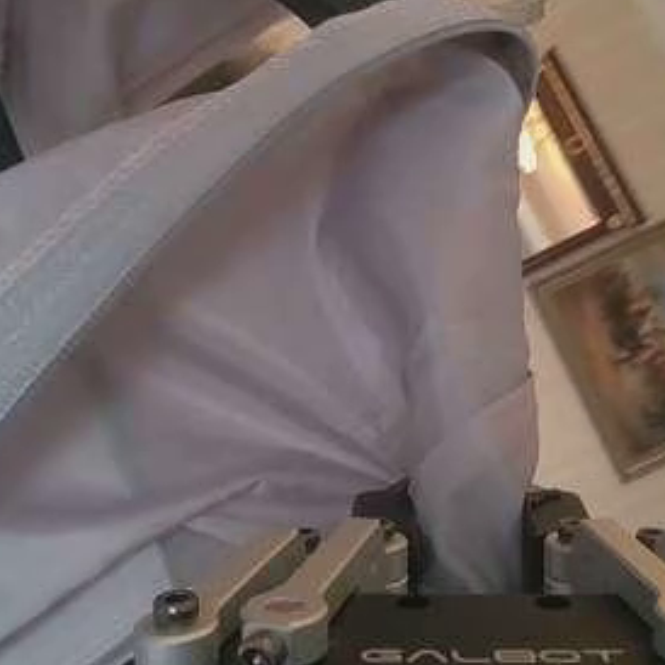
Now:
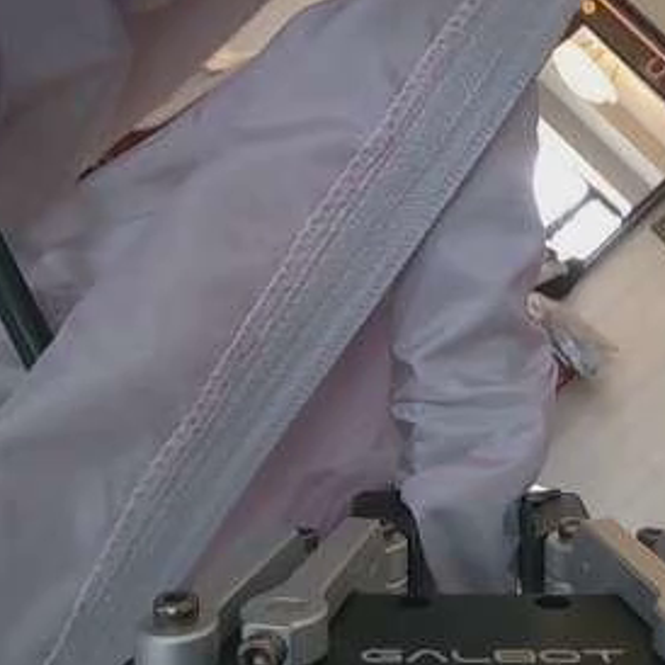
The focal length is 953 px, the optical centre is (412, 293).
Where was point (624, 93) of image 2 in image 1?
[542, 164]
